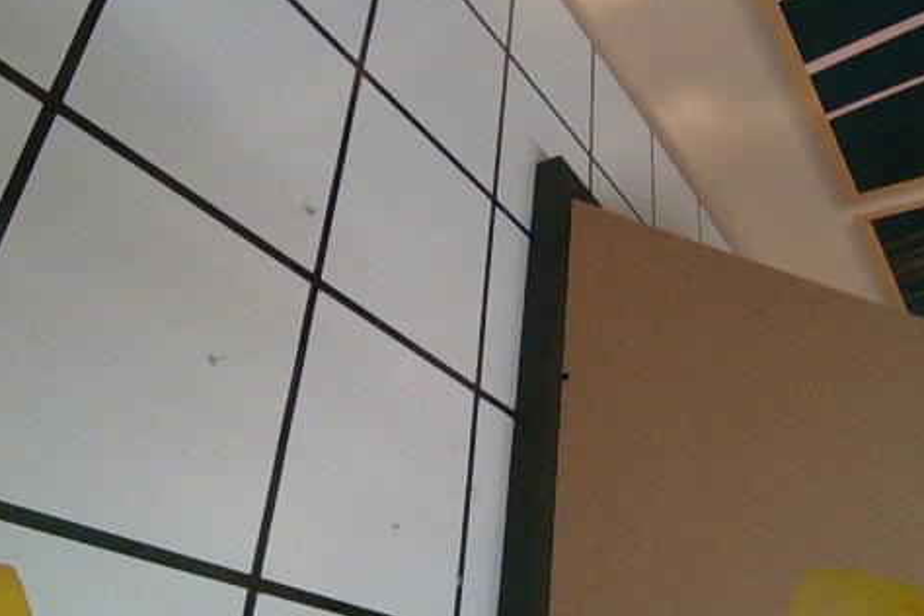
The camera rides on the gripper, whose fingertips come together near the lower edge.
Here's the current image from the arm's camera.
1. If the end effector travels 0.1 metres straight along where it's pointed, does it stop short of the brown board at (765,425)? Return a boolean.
true
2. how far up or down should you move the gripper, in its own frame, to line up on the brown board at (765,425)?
down: 0.147 metres
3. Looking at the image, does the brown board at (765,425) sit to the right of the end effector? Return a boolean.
true
